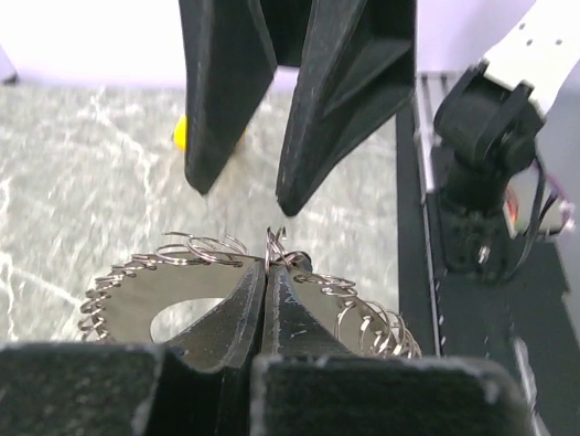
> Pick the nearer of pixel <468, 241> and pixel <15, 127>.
Pixel <468, 241> is the nearer one.
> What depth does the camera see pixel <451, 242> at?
I'd estimate 44.4 cm.
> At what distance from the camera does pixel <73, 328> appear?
The depth is 40.8 cm.
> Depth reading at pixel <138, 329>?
It's 17.6 cm away.
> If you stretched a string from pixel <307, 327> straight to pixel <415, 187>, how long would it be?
About 46.0 cm apart.
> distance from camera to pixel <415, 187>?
52.3 cm from the camera.
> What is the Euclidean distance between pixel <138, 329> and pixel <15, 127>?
Estimated: 63.1 cm.
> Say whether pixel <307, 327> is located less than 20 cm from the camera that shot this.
Yes.
